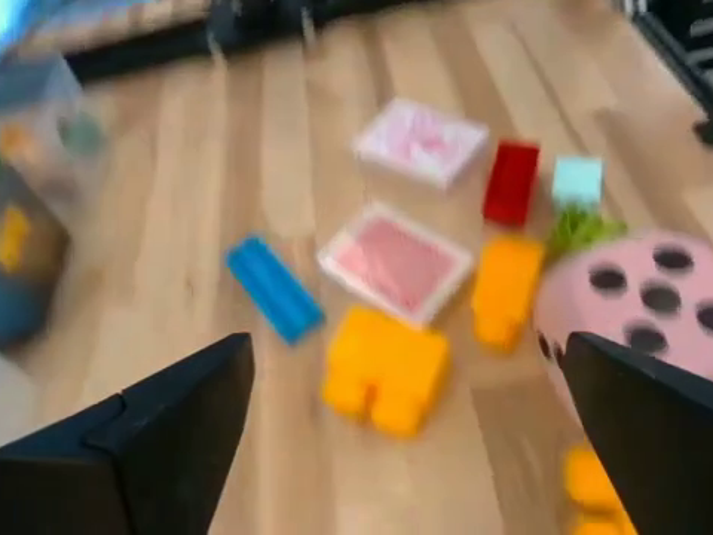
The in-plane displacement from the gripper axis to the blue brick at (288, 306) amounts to 6.9 cm to the left and 8.1 cm down.
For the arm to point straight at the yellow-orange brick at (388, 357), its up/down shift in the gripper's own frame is 8.4 cm down.
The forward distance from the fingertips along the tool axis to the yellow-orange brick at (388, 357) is 14.6 cm.
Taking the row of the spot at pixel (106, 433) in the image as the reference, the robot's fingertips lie above it.
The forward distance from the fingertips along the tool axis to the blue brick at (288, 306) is 20.8 cm.
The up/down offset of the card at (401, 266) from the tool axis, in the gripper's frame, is 5.9 cm down.
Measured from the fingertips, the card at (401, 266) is 23.7 cm away.
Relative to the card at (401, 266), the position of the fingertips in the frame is lower.
